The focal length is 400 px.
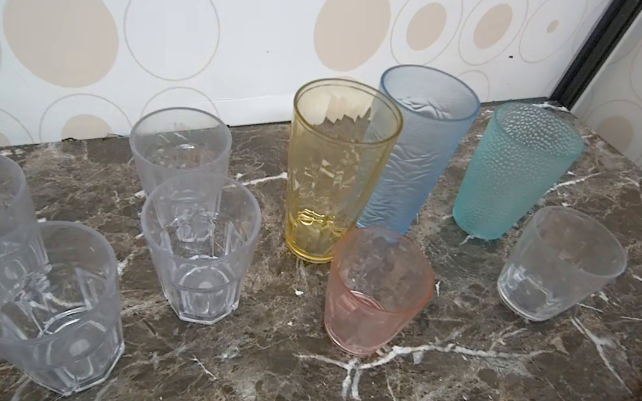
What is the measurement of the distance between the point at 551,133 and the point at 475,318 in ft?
0.587

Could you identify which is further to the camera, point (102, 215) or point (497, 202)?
point (497, 202)

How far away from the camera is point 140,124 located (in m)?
0.333

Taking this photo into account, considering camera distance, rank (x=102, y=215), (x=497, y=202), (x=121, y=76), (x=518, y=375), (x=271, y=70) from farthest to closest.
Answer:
(x=271, y=70)
(x=121, y=76)
(x=497, y=202)
(x=102, y=215)
(x=518, y=375)

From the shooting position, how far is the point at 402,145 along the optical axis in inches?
13.57

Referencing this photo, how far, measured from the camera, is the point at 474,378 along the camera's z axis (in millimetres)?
335

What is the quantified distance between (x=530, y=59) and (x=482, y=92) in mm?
81

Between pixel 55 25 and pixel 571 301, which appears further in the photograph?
pixel 55 25

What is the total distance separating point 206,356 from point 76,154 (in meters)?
0.271

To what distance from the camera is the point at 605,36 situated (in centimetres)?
69.5

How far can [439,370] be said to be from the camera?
33.3cm

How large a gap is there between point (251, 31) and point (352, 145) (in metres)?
0.274

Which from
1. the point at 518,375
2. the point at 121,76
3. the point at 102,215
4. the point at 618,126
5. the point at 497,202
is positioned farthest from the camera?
the point at 618,126

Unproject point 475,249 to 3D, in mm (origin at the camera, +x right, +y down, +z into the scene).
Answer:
(160, 51, 440)

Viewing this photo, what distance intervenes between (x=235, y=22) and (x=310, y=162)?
0.817 ft

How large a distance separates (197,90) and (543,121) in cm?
38.1

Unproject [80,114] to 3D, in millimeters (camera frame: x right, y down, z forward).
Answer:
(-285, -95, 454)

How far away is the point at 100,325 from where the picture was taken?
0.745 ft

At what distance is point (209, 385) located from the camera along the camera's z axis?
0.283 metres

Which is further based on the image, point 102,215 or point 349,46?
point 349,46

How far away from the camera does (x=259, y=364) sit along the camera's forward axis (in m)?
0.302

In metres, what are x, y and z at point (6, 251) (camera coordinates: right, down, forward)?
(-0.202, 0.030, 0.234)

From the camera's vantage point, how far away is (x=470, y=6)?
0.591m
